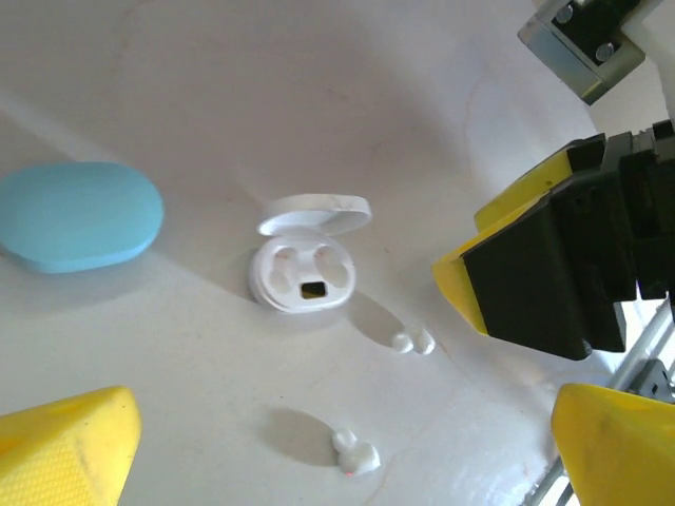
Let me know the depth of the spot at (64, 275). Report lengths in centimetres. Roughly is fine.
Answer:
roughly 17 cm
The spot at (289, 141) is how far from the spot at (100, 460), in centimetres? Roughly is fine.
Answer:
roughly 21 cm
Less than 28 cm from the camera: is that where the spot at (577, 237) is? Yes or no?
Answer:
yes
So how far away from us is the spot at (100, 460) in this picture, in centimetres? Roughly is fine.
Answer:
roughly 8 cm
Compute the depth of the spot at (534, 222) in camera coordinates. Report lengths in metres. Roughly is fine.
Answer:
roughly 0.14 m
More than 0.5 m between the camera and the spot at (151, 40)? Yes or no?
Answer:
no
